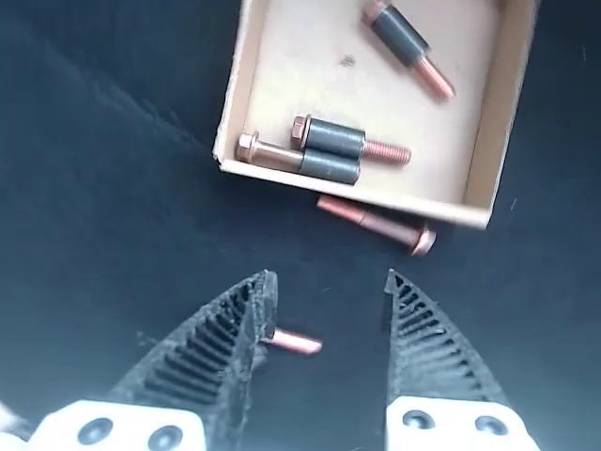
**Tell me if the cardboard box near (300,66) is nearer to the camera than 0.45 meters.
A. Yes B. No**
A

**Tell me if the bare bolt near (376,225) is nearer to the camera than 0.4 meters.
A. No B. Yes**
B

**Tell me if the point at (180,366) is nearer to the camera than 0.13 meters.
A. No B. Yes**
B

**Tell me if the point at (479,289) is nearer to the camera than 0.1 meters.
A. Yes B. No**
B

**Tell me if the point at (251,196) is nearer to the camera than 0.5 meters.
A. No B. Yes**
B

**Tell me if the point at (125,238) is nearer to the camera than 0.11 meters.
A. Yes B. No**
B

